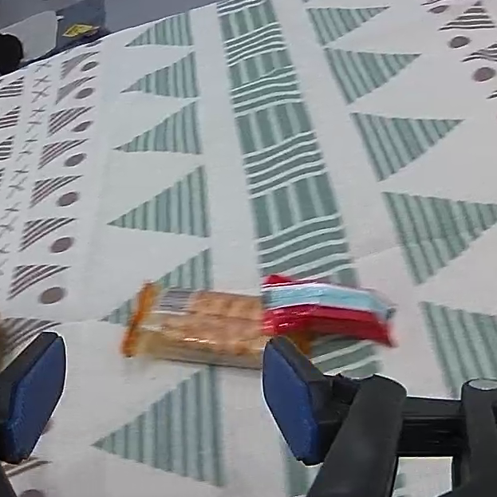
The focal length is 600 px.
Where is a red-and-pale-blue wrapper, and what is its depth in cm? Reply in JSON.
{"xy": [329, 309], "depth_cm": 28.3}
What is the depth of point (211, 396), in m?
0.301
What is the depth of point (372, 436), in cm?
7.4
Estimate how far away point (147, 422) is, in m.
0.302
